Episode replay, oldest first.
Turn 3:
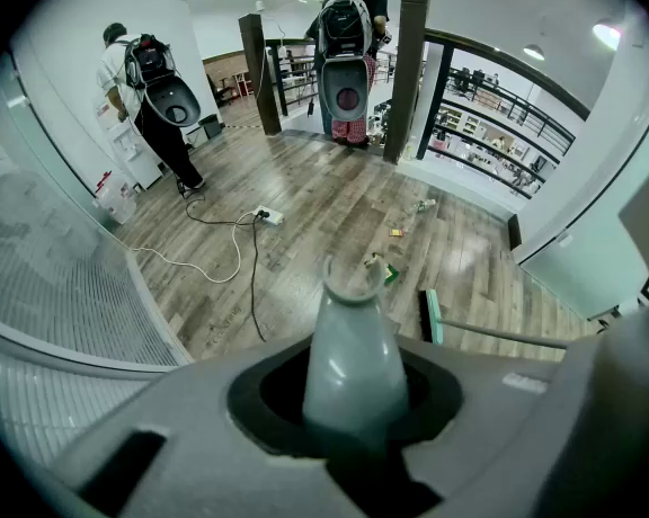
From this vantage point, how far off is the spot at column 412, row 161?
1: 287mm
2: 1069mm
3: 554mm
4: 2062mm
2: 1069mm
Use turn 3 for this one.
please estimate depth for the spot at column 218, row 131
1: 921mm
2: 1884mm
2: 1884mm
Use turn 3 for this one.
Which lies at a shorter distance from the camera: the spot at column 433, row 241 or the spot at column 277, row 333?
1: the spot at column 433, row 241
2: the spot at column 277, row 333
2: the spot at column 277, row 333
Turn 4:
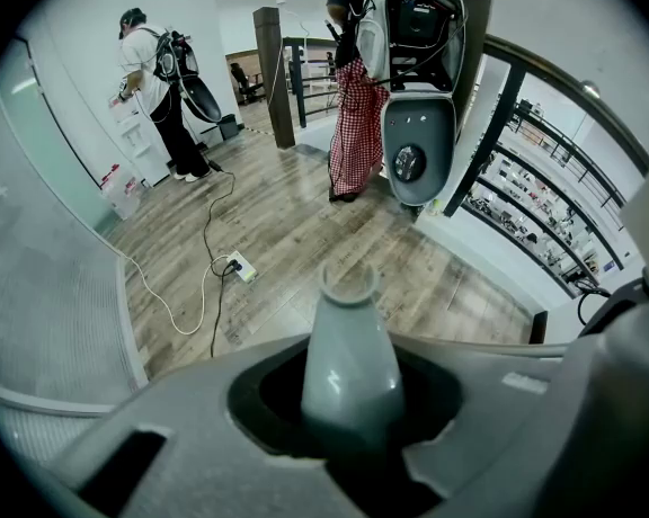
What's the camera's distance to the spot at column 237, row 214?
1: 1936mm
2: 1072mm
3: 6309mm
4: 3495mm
2: 1072mm
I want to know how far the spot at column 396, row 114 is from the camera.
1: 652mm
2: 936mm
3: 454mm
3: 454mm
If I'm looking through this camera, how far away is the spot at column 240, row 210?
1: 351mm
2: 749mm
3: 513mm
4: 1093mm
4: 1093mm
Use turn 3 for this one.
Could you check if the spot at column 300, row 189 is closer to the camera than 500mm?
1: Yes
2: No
2: No
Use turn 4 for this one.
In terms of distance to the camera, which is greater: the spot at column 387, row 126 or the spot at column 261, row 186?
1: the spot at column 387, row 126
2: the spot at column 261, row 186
2: the spot at column 261, row 186
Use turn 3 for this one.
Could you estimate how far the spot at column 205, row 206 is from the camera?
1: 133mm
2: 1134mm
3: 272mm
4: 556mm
2: 1134mm
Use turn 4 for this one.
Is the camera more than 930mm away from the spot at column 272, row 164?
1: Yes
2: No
1: Yes
